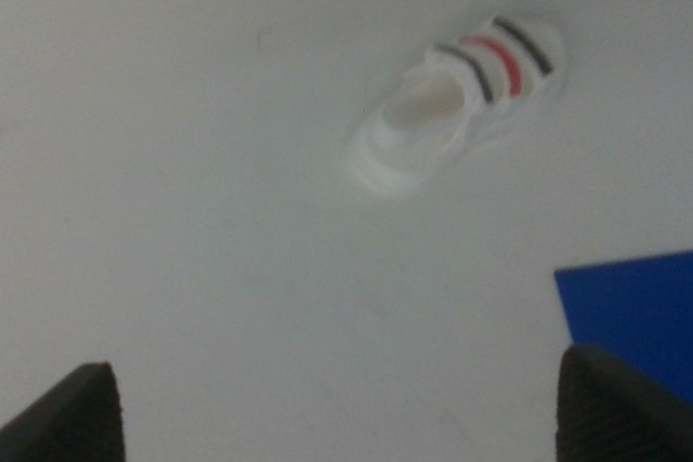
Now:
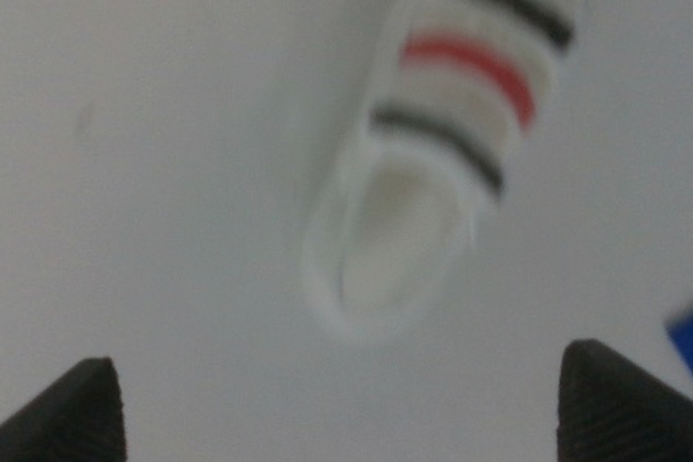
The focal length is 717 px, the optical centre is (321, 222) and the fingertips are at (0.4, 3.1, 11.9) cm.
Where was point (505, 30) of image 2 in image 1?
[518, 51]
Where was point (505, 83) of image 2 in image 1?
[510, 69]
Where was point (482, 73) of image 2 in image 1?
[500, 59]
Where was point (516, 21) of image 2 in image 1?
[524, 51]
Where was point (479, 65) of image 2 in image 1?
[500, 55]
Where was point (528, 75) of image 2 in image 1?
[523, 75]
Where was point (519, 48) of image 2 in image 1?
[522, 61]
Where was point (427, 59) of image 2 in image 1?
[474, 42]
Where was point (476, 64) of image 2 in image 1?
[499, 54]
